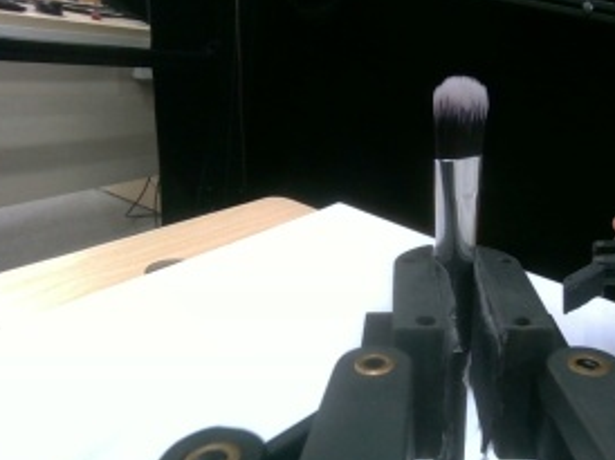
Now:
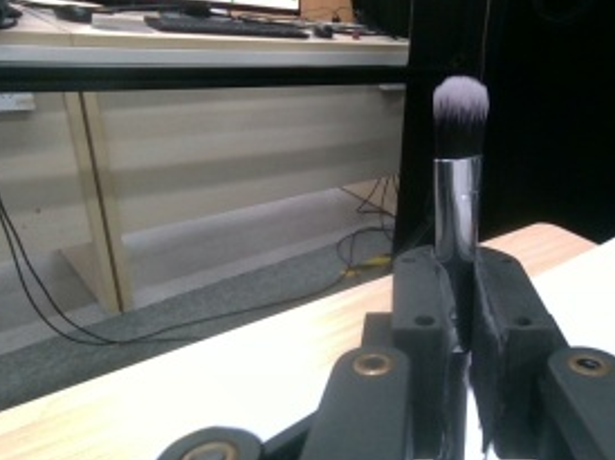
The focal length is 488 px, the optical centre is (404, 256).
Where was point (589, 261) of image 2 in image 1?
[309, 225]
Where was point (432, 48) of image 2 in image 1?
[177, 32]
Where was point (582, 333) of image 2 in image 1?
[277, 284]
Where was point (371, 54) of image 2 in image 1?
[114, 36]
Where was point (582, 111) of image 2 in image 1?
[342, 101]
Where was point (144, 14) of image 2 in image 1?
out of view
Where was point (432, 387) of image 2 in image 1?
on the gripper
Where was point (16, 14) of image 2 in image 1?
out of view
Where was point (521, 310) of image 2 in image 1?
on the gripper
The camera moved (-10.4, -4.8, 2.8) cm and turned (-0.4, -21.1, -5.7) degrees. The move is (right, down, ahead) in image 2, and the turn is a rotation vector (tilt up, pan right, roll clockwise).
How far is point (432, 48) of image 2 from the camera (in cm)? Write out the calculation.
Same point in image 1: (177, 32)
Lens distortion: small
Corrected for the turn = (177, 32) rotated by (0.4, 21.1, 5.7) degrees = (391, 36)
Shift in x = 391 - 432 = -41 px
Pixels from centre = 391 - 404 = -13 px
Depth = (focal length * move right - pixels from centre * move ahead) / shift = (488 * (-10.4) - (-13) * 2.8) / (-41) = (-5075.2 - (-36.4)) / (-41) = -5038.8 / (-41) = 122.9 cm
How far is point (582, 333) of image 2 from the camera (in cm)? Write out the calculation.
Same point in image 1: (277, 284)
Lens distortion: small
Corrected for the turn = (277, 284) rotated by (0.4, 21.1, 5.7) degrees = (458, 276)
Shift in x = 458 - 582 = -124 px
Pixels from centre = 458 - 404 = 54 px
Depth = (focal length * move right - pixels from centre * move ahead) / shift = (488 * (-10.4) - 54 * 2.8) / (-124) = (-5075.2 - 151.2) / (-124) = -5226.4 / (-124) = 42.1 cm
